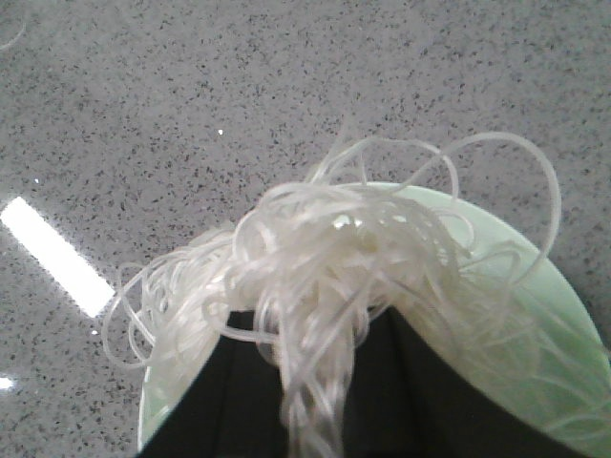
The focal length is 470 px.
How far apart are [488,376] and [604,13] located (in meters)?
0.21

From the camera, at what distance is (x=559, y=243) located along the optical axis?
20.7cm

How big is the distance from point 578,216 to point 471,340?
8.6cm

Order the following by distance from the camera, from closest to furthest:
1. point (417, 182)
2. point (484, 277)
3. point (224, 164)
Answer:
point (484, 277) → point (417, 182) → point (224, 164)

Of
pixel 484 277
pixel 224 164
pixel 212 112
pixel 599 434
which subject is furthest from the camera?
pixel 212 112

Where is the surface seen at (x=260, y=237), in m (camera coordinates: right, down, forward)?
(-0.011, 0.005, 0.117)

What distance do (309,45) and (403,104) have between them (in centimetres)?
8.2

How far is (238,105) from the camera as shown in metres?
0.30

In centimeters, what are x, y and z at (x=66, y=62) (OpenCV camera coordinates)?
(-18.4, -12.1, 37.0)

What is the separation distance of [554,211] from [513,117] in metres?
0.06

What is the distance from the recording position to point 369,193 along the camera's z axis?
4.80 inches

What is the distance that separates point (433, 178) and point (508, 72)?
76 mm

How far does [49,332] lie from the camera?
26.4 centimetres

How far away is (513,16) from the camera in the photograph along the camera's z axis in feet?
0.89

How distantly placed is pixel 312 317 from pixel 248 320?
0.046ft

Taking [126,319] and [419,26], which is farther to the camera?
[419,26]

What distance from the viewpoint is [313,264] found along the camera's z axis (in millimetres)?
106

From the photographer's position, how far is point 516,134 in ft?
0.78

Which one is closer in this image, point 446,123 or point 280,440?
point 280,440

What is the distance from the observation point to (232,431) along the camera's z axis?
7.1 cm

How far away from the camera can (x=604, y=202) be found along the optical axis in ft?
0.69

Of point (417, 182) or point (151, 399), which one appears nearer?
point (151, 399)

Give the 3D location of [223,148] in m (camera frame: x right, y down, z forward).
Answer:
(-0.048, -0.043, 0.288)
